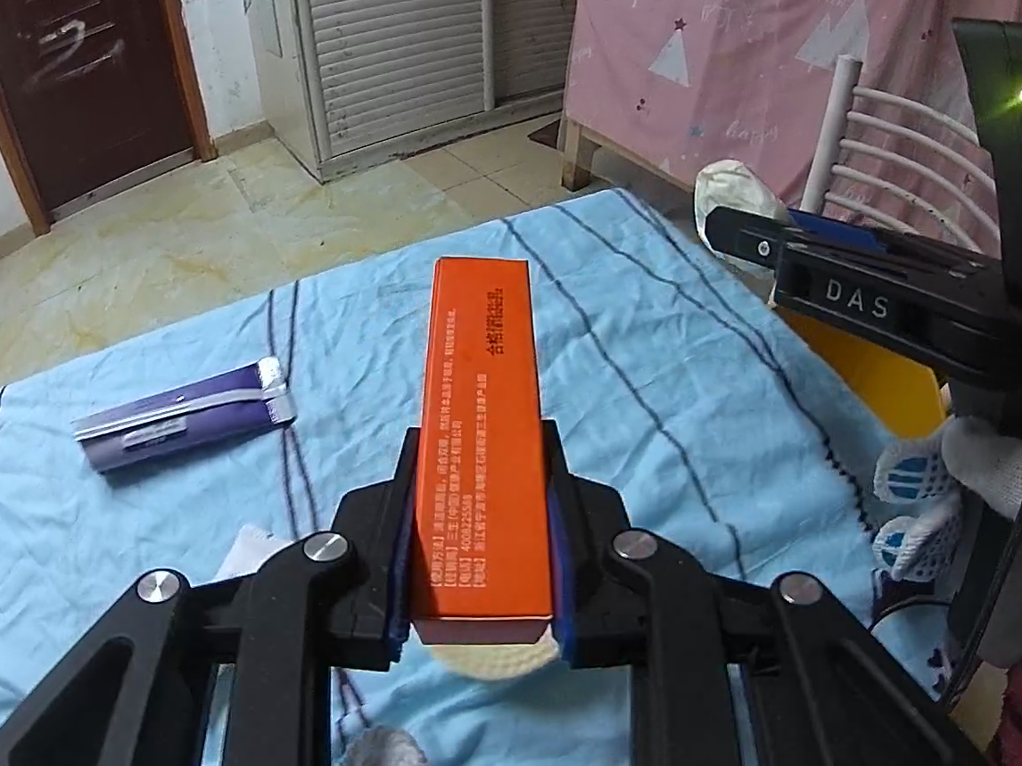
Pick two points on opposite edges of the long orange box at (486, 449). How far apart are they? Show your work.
Actual span ≈ 2.4 cm
Edges: (417, 450), (543, 449)
Apparent span = √((543 - 417)² + (450 - 449)²) = 126 px
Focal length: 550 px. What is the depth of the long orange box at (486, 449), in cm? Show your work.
Depth = focal length · actual span / apparent span = 550 · 2.4 / 126 = 10.5 cm
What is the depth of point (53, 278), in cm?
156.0
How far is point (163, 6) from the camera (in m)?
1.66
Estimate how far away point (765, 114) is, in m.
1.17
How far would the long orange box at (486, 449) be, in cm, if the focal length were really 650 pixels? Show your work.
Depth = focal length · actual span / apparent span = 650 · 2.4 / 126 = 12.4 cm
